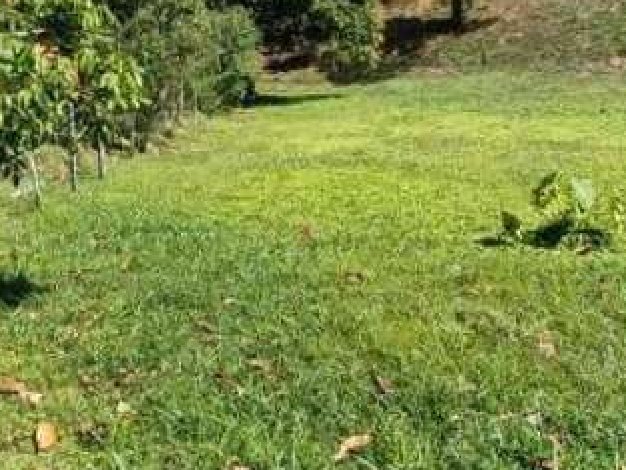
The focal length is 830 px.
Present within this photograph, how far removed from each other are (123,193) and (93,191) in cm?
42

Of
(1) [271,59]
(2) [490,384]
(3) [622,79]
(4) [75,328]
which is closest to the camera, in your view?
(2) [490,384]

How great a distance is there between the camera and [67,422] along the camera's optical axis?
3.56 metres

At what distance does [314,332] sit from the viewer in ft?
14.7

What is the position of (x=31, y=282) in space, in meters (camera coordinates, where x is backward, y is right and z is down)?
(-5.37, -1.86, 0.31)

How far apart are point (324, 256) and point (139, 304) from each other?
1562mm

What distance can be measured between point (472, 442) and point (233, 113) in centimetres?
1516

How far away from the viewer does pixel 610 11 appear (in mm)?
24093

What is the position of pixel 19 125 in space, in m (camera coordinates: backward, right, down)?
(-4.25, -1.56, -0.58)

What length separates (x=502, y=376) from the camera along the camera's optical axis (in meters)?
3.96

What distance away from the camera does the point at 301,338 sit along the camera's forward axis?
4.39 m

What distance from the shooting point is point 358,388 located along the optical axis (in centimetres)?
383

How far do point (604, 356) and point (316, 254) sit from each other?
2.34 metres

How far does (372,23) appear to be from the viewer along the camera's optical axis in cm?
2235

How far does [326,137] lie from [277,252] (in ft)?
24.7

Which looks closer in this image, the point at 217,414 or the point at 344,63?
the point at 217,414

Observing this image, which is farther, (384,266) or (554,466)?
(384,266)

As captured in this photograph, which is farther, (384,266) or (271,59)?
(271,59)

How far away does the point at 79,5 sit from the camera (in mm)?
4663

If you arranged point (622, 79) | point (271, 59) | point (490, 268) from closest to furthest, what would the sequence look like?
point (490, 268) < point (622, 79) < point (271, 59)

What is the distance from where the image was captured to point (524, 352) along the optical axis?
4.25m

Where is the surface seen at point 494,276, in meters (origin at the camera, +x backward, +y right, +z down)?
(-5.39, 1.13, 0.25)

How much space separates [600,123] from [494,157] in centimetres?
414
